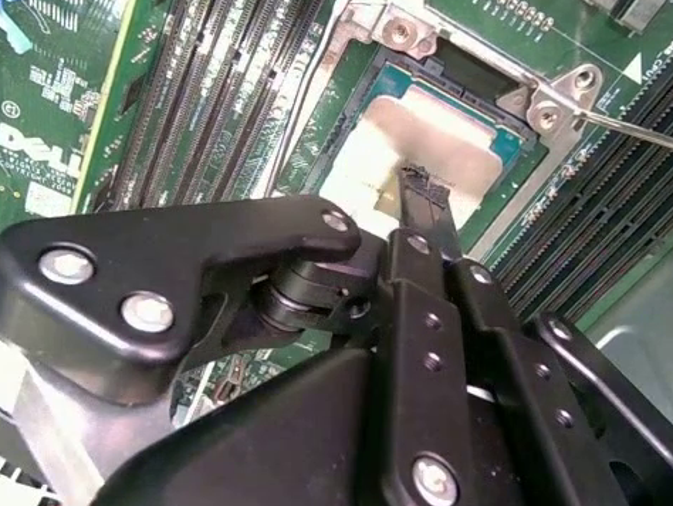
Input: Tell me the distance from the viewpoint to the surface at (470, 232). Measure in centimeters. No need to be exact. Spell it out.
Output: eighteen centimetres
Input: Tell me the distance from the viewpoint to the surface at (584, 232). Measure in centimeters. No need to be exact. Spell it out.
Output: seventeen centimetres
Input: Tell me the distance from the viewpoint to the surface at (51, 175). Measure in centimeters. No need to be exact. Spell it out.
Output: eighteen centimetres
